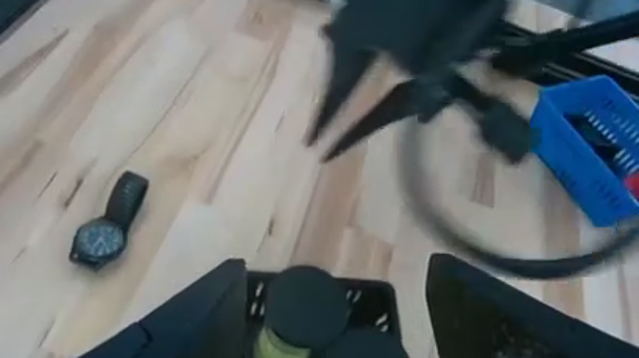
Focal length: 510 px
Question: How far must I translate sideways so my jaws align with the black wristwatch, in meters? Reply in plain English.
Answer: 0.151m left, approximately.

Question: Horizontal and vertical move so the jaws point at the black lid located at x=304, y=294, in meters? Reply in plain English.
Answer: Slide 0.006m left and 0.093m down.

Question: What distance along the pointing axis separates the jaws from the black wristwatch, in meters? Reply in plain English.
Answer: 0.230m ahead.

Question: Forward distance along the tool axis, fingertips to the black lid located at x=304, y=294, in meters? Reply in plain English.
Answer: It's 0.143m.

